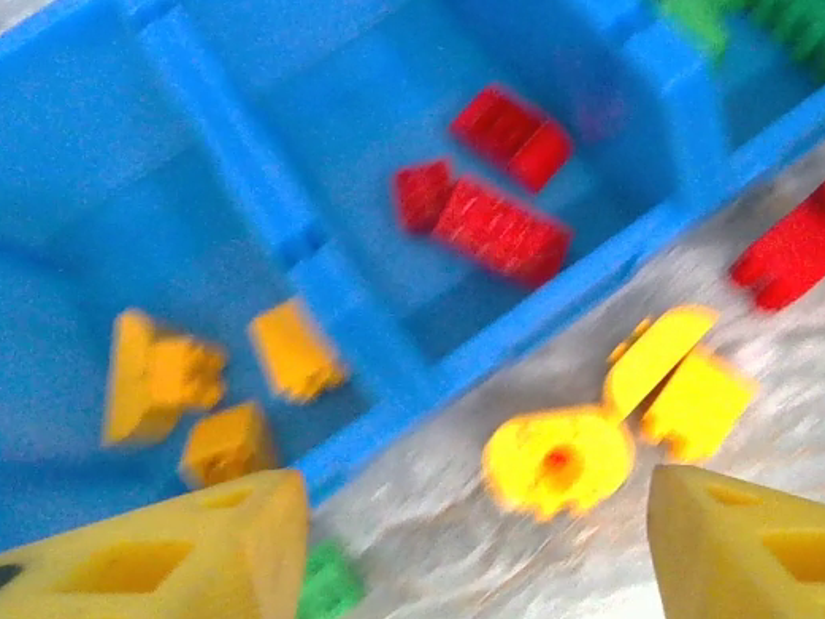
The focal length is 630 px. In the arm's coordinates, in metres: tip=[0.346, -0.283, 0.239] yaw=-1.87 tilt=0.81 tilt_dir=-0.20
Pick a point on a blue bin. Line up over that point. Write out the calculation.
Blue bin: pixel (376, 365)
Where the gripper would land: (517, 500)
Offset right in the picture: about -0.049 m
Offset up in the picture: about 0.048 m
Picture right, in the arm's axes = (cos(yaw), sin(yaw)) = (cos(-1.87), sin(-1.87)) = (-0.295, -0.956)
Picture up, in the arm's axes = (-sin(yaw), cos(yaw)) = (0.956, -0.295)
Move = offset right * picture right + offset up * picture up = -0.049 * (-0.295, -0.956) + 0.048 * (0.956, -0.295) = (0.060, 0.033) m
Target = tip + move = (0.346, -0.283) + (0.060, 0.033) = (0.406, -0.250) m
Length of the move = sqrt(0.060^2 + 0.033^2) = 0.068 m
Already lined up (within 0.02 m)? 0.068 >= 0.02, so no
